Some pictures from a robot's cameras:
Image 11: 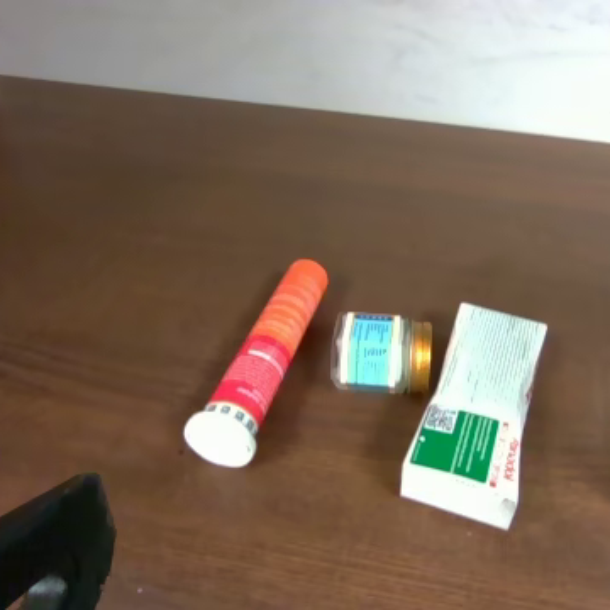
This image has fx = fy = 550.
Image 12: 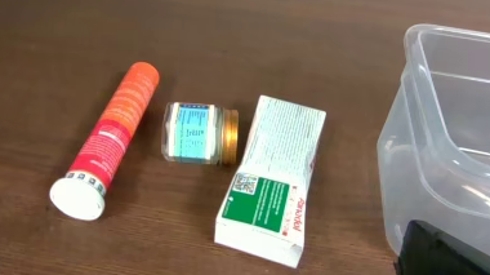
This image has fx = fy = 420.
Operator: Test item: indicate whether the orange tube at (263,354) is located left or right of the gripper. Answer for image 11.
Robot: Left
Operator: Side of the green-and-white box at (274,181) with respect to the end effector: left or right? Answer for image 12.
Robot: Right
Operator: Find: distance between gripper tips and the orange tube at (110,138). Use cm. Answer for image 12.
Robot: 19.7 centimetres
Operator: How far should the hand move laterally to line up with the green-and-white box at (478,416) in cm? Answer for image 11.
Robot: 4.5 centimetres to the right
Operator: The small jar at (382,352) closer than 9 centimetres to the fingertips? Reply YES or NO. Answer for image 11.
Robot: NO
